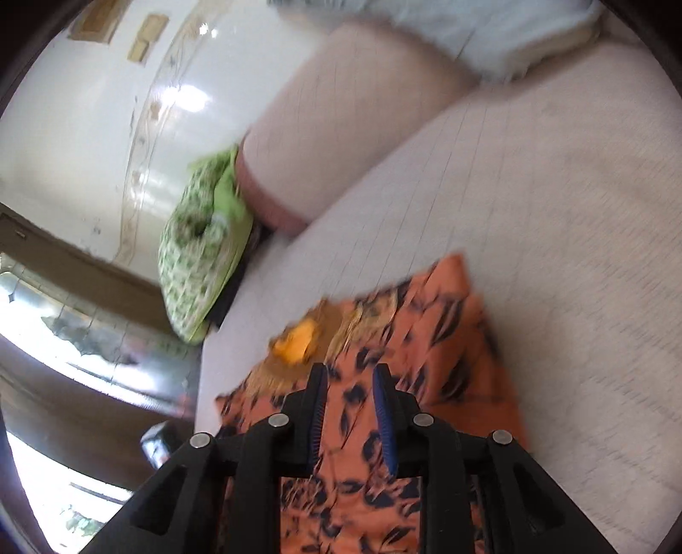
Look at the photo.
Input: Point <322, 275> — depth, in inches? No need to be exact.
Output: 15 in.
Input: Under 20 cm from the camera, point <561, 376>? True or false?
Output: True.
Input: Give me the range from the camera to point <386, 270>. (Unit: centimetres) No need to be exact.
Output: 27 cm.
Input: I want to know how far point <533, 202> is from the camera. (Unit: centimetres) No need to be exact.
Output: 16 cm.
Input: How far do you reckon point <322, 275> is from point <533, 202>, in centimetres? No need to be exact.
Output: 28 cm.
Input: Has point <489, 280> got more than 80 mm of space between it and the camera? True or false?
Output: True.
